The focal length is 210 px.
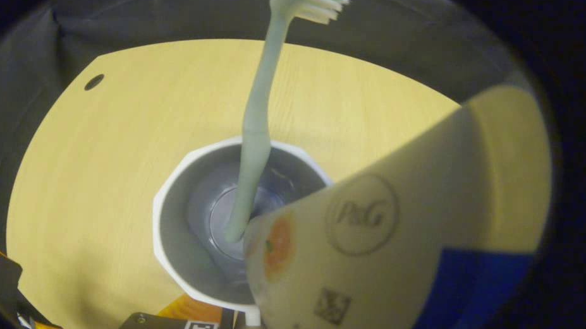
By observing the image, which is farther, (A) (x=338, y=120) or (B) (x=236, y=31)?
(B) (x=236, y=31)

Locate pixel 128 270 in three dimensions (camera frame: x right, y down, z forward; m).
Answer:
(-0.176, 0.132, 0.138)

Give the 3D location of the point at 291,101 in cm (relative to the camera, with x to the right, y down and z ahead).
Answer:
(0.0, -9.6, 26.6)

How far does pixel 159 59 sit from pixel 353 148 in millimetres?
388

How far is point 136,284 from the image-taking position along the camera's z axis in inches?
5.27

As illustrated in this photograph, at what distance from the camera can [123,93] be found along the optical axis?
0.777 ft

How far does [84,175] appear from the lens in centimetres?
16.9

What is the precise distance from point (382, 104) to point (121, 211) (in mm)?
403

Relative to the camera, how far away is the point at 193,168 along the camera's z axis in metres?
0.07

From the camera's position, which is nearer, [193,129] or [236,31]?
[193,129]

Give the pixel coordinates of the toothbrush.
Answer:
[256,120]

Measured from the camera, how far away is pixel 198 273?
70mm

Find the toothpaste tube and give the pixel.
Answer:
(382, 252)

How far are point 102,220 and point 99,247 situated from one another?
4.2 centimetres

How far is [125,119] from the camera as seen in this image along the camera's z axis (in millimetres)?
217

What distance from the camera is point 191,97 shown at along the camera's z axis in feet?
0.81

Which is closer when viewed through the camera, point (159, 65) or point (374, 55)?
point (159, 65)

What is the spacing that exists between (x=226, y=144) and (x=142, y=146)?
8.14 inches

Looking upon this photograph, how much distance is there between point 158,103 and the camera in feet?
0.77

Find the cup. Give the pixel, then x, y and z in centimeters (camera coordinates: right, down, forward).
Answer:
(174, 247), at (-4.7, 3.8, 6.5)
